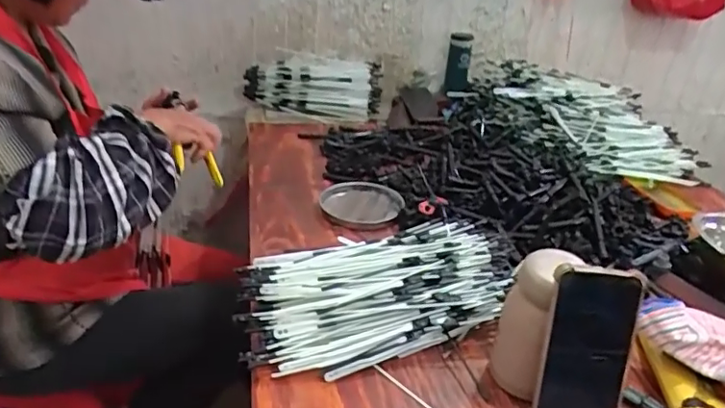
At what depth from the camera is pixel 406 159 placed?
107.1 cm

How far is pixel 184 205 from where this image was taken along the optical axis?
4.415 ft

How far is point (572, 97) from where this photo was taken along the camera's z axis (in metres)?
1.235

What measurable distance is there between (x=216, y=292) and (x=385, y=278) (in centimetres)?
34.0

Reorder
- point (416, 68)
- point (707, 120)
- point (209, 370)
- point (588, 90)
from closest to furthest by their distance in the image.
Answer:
1. point (209, 370)
2. point (588, 90)
3. point (416, 68)
4. point (707, 120)

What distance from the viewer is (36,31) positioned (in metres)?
0.762

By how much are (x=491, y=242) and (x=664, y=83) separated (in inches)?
50.92

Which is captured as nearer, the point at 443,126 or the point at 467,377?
the point at 467,377

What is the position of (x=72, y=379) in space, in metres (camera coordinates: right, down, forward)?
(-0.448, 0.271, 0.842)

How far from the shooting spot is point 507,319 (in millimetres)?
543

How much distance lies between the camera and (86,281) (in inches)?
31.37

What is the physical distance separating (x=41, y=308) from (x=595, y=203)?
830 mm

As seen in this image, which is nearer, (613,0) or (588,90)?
(588,90)

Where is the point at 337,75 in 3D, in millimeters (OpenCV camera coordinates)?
(-57, -299, 1270)

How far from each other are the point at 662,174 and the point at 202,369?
36.03 inches

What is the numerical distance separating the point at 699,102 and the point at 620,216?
3.840 feet

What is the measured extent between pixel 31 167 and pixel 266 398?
34.6 cm

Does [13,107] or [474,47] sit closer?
[13,107]

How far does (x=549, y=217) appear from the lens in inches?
29.83

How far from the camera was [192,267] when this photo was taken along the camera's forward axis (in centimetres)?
108.5

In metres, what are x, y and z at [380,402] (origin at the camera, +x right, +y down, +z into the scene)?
(0.017, 0.194, 0.533)

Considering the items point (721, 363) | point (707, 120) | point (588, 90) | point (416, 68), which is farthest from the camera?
point (707, 120)

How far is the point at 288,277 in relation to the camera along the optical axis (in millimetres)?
611
